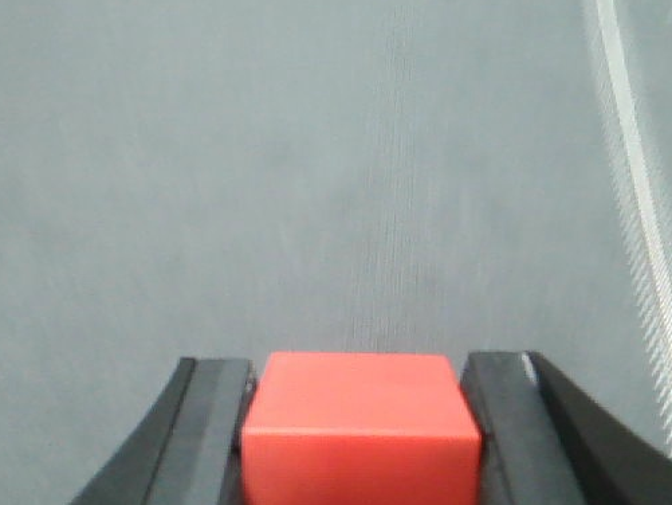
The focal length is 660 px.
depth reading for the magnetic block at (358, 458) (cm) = 9
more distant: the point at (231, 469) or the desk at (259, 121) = desk at (259, 121)
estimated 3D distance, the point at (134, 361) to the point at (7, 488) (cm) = 8
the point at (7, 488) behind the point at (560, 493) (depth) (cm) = 23
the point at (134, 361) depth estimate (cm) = 34
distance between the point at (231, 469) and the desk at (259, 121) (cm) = 37
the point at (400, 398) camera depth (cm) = 10
